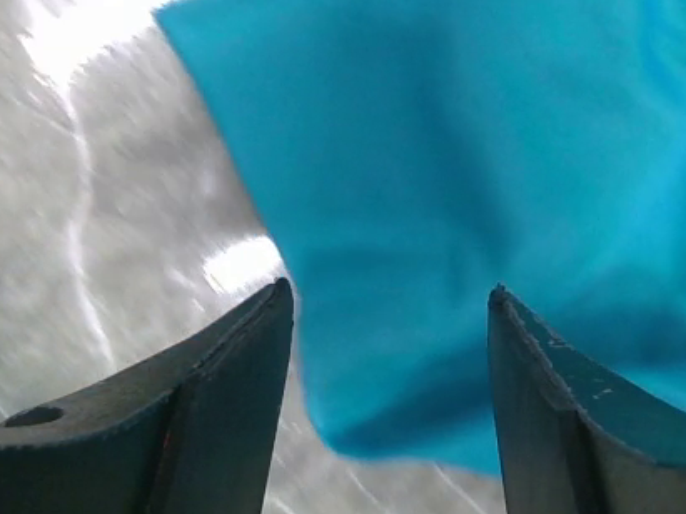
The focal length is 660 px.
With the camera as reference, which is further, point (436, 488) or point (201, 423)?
point (436, 488)

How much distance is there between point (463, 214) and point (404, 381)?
54 millimetres

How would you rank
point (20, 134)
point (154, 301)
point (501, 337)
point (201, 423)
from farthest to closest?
point (154, 301) > point (20, 134) > point (501, 337) > point (201, 423)

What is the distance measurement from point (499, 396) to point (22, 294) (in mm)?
131

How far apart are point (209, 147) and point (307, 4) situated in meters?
0.044

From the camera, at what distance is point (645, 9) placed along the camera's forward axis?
154 millimetres

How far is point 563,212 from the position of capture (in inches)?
7.05

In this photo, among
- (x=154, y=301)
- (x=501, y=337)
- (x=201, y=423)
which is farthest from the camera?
(x=154, y=301)

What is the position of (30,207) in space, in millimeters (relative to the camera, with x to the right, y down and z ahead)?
(-80, -13, 176)

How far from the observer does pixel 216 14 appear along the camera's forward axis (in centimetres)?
15.6

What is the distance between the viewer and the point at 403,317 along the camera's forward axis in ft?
0.636

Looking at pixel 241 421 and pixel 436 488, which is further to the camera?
pixel 436 488

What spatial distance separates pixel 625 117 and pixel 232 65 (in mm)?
102

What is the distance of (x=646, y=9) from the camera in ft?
0.505

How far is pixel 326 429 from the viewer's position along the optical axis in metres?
0.199

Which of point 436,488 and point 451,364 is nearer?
point 451,364

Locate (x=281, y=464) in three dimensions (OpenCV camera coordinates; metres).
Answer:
(-0.019, 0.067, 0.217)

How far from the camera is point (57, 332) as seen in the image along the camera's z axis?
0.629 ft

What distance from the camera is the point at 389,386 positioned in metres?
0.196

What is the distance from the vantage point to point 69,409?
0.082 metres

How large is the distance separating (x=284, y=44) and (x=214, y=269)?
65mm

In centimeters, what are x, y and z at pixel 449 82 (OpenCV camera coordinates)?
(2.7, -4.4, 16.2)
